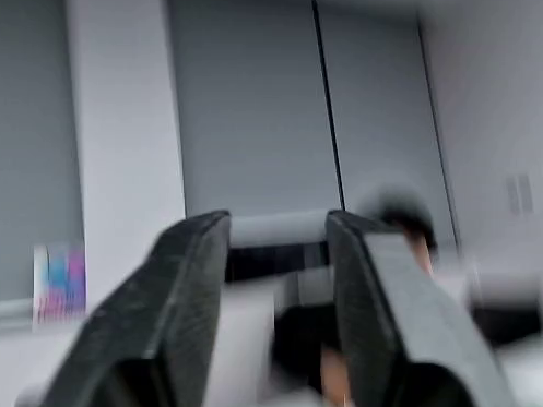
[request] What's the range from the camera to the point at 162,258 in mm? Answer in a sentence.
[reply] In this image, the depth of the point at 162,258 is roughly 68 mm.
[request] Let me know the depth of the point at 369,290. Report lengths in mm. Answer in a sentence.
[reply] Seen from the camera, the point at 369,290 lies at a depth of 65 mm.
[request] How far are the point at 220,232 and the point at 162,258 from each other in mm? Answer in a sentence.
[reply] The vector from the point at 220,232 to the point at 162,258 has a length of 19 mm.
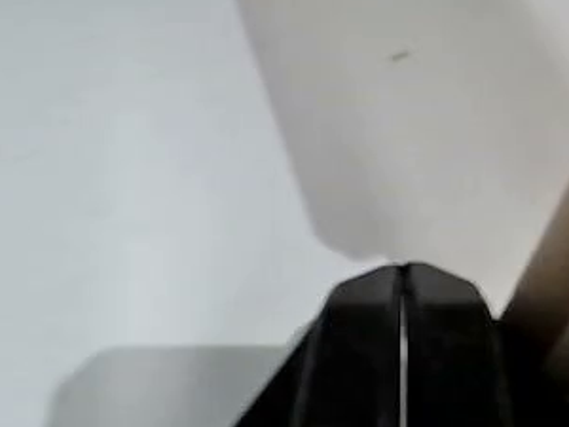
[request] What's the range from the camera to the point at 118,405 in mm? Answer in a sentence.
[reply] In this image, the depth of the point at 118,405 is roughly 102 mm.
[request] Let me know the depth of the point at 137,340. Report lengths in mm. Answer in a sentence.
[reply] Seen from the camera, the point at 137,340 lies at a depth of 109 mm.
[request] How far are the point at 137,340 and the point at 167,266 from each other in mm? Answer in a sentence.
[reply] The vector from the point at 137,340 to the point at 167,266 has a length of 16 mm.
